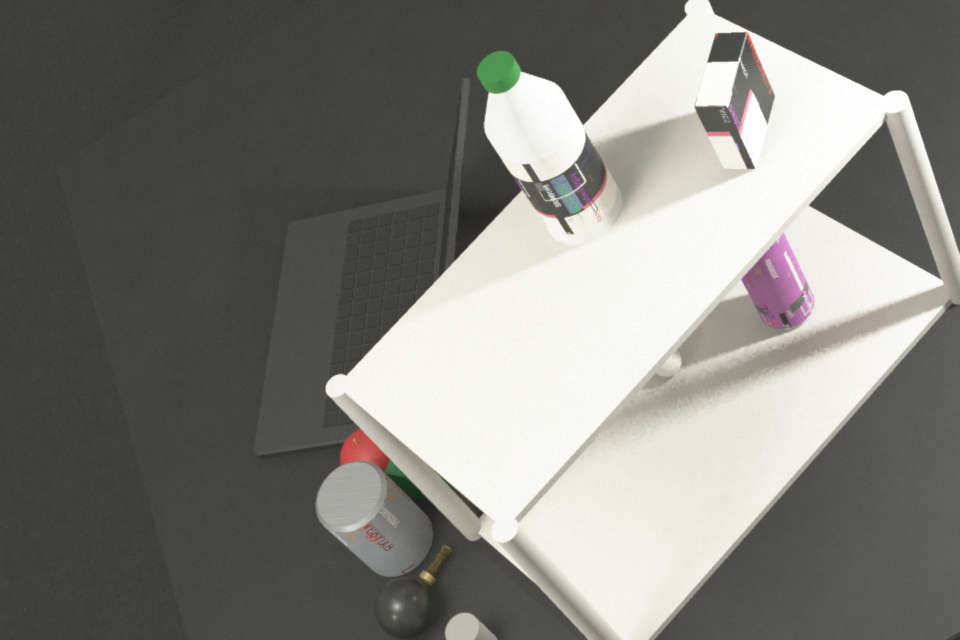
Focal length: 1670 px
### How far away does the box seen at x=735, y=100 sit from the point where this was shot, in centimetres? A rough figure will do. Say it as you would aloud.
One hundred twenty-eight centimetres

### Checking: how far is the can seen at x=374, y=518 from the bolt seen at x=435, y=566, in centimetres? A rough figure will do. Say it as you would aloud.
Ten centimetres

### I'd like the distance from the camera to the bolt seen at x=435, y=566. Answer in centimetres. A rough figure will do. Say it as you would aloud.
One hundred fifty-nine centimetres

### which of the bottle seen at x=548, y=152 and the can seen at x=374, y=518 does the camera see from farther away
The can

### What is the depth value of the spot at x=419, y=294, in centimetres? A rough figure will do. Say it as you would aloud.
One hundred seventy-seven centimetres

### What depth does the camera see the spot at x=634, y=527 at, in centimetres? A rough figure will do. Say it as you would aloud.
One hundred fifty-two centimetres

### In terms of distance to the camera, which is greater: the spot at x=607, y=386 or the spot at x=657, y=1?
The spot at x=657, y=1

### Need depth of the spot at x=454, y=213 from the camera. Answer in centimetres. A rough figure will do. Say it as you would aloud.
One hundred fifty-nine centimetres

